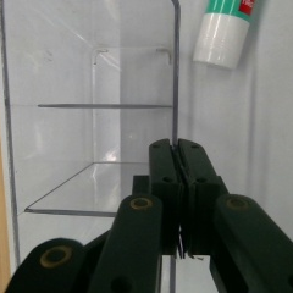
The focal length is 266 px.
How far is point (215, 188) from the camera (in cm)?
8.1
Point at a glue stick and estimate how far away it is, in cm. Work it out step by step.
Pixel: (226, 31)
Opposite edges: (201, 24), (245, 36)
Apparent size = sqrt((245 - 201)**2 + (36 - 24)**2) = 46 px
Actual size ~ 2.5 cm
Depth = focal length * actual size / apparent size = 266 * 2.5 / 46 = 14.5 cm
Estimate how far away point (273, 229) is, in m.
0.062
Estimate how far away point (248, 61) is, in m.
0.157
